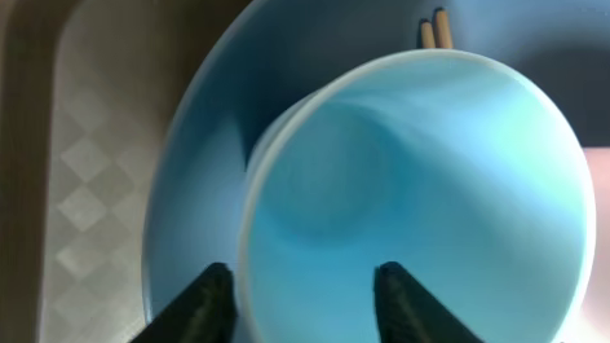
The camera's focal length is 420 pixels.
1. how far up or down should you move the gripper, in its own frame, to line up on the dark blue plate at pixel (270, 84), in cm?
Up by 3.0cm
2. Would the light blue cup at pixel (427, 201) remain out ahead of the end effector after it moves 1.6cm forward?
Yes
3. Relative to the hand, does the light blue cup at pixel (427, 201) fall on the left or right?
Right
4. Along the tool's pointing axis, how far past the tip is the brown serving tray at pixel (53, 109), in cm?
6.1cm
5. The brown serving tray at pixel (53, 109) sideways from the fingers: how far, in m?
Left by 0.083m
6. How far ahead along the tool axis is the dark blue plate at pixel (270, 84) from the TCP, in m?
0.052m
